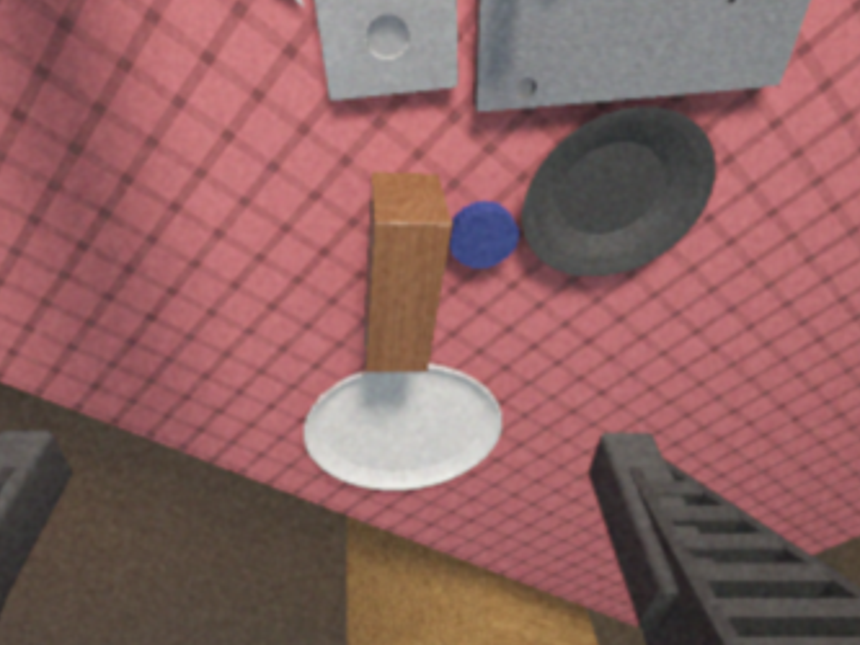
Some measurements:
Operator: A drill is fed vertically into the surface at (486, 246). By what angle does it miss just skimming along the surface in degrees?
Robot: 90 deg.
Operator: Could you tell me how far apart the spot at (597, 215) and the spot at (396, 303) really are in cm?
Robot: 17.5 cm.
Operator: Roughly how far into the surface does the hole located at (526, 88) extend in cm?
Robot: 0.8 cm.
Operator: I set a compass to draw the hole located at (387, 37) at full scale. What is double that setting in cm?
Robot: 2.6 cm.
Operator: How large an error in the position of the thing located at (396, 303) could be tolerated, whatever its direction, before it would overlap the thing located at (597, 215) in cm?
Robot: 6.1 cm.
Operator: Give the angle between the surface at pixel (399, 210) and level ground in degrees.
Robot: 89 deg.
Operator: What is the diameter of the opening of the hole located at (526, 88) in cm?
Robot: 1.4 cm.
